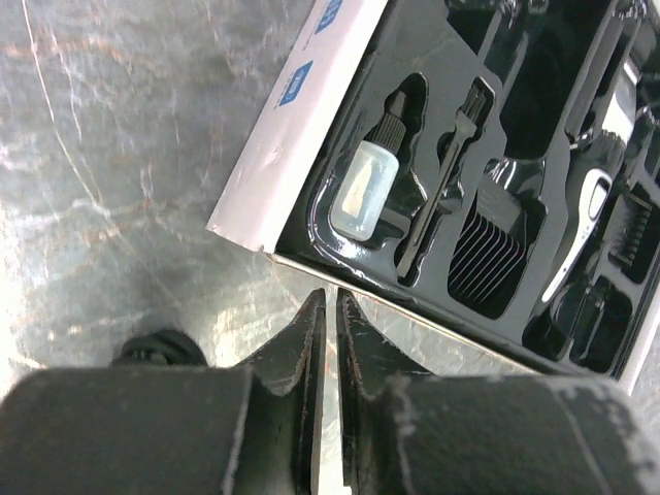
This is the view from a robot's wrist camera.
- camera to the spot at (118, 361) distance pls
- about 14.4 centimetres
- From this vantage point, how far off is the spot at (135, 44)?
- about 14.1 centimetres
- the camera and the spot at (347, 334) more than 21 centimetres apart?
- nope
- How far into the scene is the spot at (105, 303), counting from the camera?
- about 14.9 centimetres
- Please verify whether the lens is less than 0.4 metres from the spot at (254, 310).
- yep
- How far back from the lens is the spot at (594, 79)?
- about 20.3 centimetres
